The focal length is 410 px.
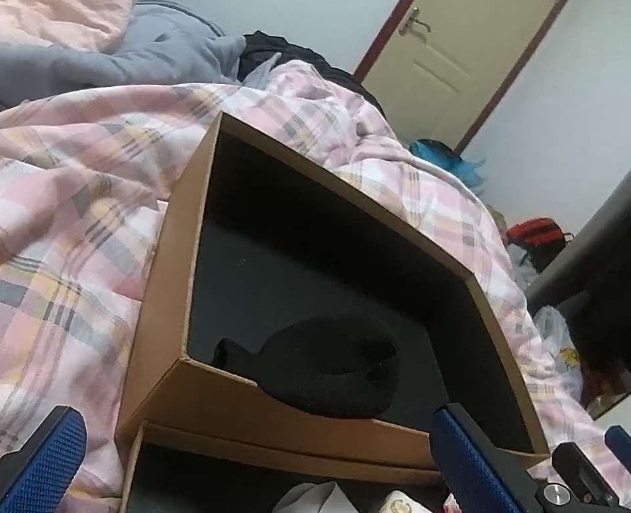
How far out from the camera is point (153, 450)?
16.1 cm

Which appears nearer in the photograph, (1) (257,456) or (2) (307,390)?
(2) (307,390)

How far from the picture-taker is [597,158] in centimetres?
156.5

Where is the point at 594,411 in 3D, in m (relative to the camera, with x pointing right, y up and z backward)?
(0.894, -0.448, -0.987)

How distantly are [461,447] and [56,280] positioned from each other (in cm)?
16.8

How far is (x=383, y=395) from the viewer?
14.7 centimetres

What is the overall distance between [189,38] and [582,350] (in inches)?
60.00

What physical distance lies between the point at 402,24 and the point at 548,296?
1.544 m

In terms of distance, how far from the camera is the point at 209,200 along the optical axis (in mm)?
322

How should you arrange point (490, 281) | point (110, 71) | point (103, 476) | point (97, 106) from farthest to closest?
1. point (490, 281)
2. point (110, 71)
3. point (97, 106)
4. point (103, 476)

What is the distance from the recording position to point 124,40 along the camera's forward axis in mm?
401

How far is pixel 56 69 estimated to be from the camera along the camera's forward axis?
26.5 centimetres

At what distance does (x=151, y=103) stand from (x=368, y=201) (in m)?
0.200

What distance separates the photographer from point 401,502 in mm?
179

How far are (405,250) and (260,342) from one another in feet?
0.582

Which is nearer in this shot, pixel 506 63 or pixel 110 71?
pixel 110 71

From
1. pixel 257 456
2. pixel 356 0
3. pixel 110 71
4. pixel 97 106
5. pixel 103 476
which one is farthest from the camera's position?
pixel 356 0

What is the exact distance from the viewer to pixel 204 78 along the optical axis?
0.464 m

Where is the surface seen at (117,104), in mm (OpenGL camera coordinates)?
(-151, 124, -279)

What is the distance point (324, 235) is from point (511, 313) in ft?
0.826

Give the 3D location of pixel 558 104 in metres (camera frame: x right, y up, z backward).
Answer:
(1.357, 0.841, -1.845)

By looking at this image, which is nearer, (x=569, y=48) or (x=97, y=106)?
(x=97, y=106)

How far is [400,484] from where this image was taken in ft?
0.699
